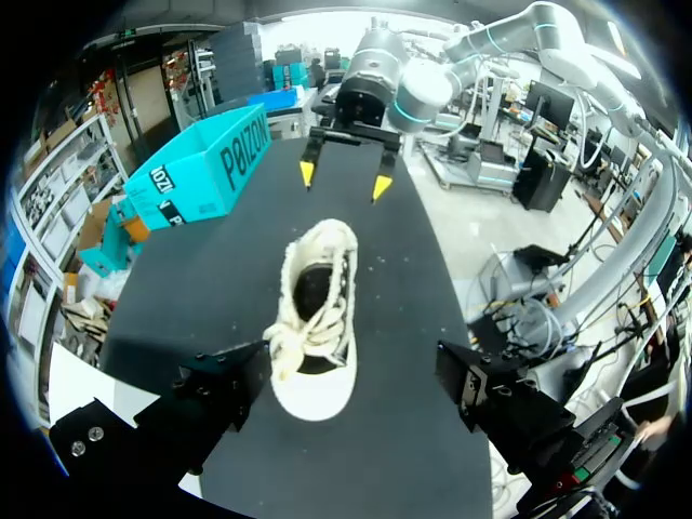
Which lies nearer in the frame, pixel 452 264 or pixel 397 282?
pixel 397 282

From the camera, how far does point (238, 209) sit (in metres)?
0.44

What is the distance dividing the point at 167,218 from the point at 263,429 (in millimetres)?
483

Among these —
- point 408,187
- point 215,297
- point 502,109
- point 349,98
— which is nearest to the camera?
point 349,98

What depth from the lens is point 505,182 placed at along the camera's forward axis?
1673mm

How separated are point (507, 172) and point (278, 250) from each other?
2.13 meters

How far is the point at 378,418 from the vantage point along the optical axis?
215 millimetres

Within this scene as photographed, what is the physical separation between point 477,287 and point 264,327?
3.621 ft

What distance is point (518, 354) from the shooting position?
79.3cm

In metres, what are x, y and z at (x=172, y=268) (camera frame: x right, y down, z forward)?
(-0.341, 0.006, 0.336)

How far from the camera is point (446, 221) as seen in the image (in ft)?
5.07

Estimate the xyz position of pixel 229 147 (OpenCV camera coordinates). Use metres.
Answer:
(-0.269, -0.260, 0.403)

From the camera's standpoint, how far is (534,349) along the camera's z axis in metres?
0.77

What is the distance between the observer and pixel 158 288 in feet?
1.01

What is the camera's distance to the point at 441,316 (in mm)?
297

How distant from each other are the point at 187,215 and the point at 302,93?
5.275 feet

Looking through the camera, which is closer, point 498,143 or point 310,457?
point 310,457
